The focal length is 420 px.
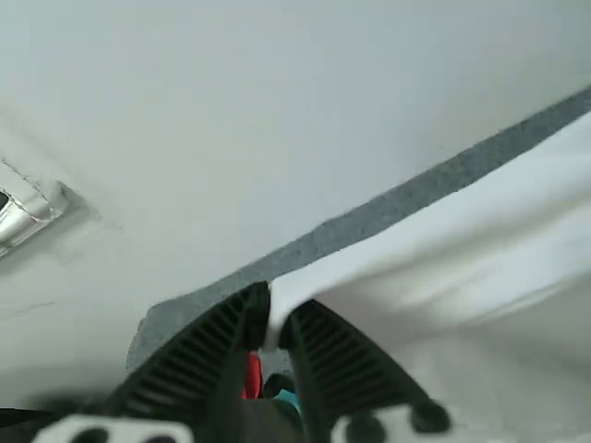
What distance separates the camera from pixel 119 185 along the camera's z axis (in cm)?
53.3

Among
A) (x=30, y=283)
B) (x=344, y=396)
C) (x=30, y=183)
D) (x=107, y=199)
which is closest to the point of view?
(x=344, y=396)

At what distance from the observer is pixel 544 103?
524 millimetres

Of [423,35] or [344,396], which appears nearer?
[344,396]

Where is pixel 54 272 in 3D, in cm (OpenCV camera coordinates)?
(-35.3, 7.4, 61.6)

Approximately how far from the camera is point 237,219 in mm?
591

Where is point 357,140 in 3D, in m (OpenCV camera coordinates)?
(0.082, -0.105, 0.533)

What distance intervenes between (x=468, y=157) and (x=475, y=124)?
0.144 feet

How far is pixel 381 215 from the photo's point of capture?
1.868 feet

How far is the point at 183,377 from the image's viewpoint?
9.0 cm

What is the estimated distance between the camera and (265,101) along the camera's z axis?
0.486 m

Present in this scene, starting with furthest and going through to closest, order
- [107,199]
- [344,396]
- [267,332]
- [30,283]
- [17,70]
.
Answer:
[30,283] → [107,199] → [17,70] → [267,332] → [344,396]

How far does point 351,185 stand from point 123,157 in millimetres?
296

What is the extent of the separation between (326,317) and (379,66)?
1.395 feet

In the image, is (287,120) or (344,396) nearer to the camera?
(344,396)

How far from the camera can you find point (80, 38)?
419 mm

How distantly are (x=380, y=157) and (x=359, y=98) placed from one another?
9.1cm

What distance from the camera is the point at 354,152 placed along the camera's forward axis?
544 millimetres

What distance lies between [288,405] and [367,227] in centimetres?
26.7

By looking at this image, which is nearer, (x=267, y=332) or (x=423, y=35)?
(x=267, y=332)

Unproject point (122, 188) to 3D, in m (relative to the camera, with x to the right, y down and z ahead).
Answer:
(-0.221, -0.043, 0.537)

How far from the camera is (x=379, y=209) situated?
578mm

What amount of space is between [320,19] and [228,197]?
0.814ft
